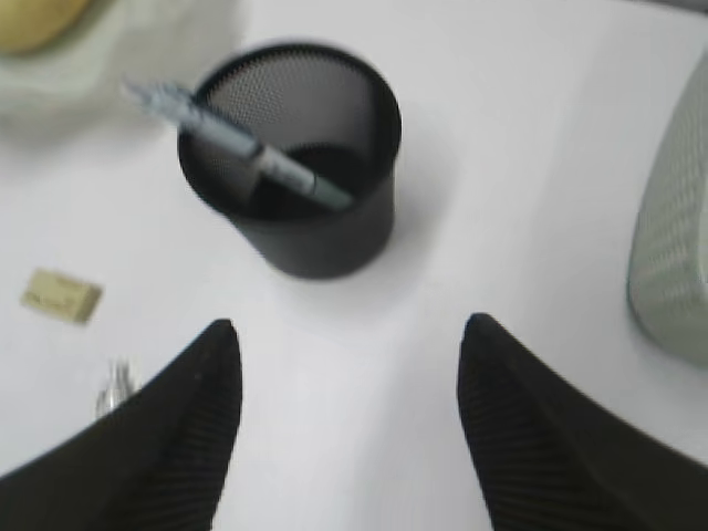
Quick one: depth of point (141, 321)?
The camera is 27.8 centimeters from point (141, 321).
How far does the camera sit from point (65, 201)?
Estimated at 31.3 centimeters.
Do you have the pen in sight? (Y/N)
Y.
